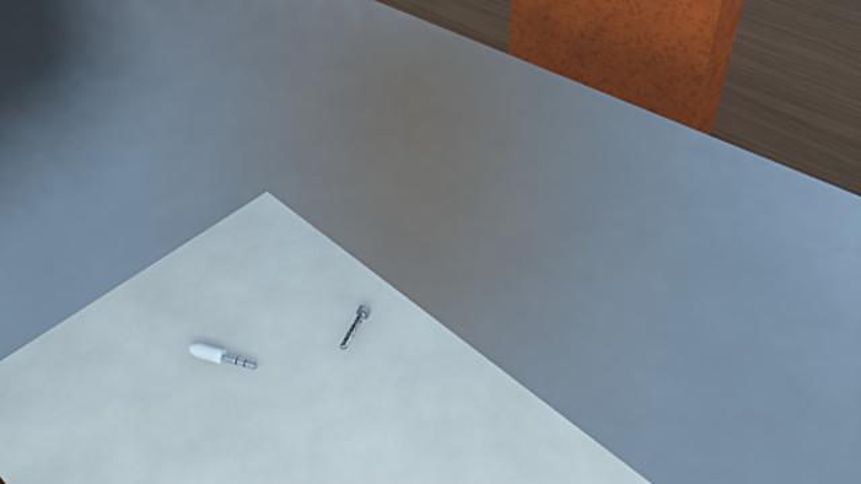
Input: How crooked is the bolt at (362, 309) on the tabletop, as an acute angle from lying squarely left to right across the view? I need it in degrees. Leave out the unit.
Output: 68
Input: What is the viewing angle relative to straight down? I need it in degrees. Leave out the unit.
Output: 44
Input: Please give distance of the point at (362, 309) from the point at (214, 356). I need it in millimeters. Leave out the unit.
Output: 127
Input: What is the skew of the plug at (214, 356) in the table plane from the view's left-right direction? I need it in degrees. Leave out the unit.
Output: 19
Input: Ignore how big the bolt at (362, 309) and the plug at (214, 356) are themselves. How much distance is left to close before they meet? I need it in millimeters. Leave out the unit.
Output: 67
